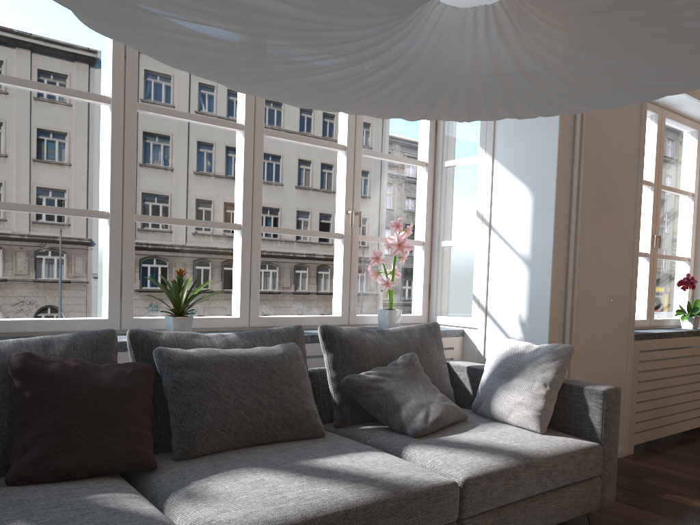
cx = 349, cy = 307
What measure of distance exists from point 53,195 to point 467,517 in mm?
56143

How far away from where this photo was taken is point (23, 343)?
2.13 metres

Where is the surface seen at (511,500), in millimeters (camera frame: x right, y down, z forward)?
(627, 744, 2343)

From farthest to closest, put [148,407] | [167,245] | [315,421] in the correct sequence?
1. [167,245]
2. [315,421]
3. [148,407]

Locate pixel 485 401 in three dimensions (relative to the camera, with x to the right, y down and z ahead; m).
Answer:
(0.67, 0.47, 3.02)

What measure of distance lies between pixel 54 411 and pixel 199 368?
1.76 ft

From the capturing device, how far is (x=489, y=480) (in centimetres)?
225

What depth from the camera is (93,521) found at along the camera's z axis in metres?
1.61

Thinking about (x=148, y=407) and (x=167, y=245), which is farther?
(x=167, y=245)

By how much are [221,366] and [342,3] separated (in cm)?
181

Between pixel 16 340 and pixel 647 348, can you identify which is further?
pixel 647 348

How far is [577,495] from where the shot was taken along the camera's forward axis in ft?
8.62

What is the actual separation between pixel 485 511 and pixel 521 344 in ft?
3.43

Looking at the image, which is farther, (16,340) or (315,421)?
(315,421)

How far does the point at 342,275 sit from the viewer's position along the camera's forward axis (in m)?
3.69

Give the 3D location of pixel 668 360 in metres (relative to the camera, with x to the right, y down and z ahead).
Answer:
(2.28, 0.38, 4.32)

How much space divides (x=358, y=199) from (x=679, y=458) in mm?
2717

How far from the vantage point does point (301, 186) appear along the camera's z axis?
5215 centimetres

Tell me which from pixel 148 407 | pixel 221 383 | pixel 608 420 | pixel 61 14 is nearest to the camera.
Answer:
pixel 148 407

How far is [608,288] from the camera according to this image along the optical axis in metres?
3.78

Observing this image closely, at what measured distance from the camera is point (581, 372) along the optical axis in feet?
12.0

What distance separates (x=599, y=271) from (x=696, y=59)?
9.80 ft

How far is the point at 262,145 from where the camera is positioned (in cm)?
330
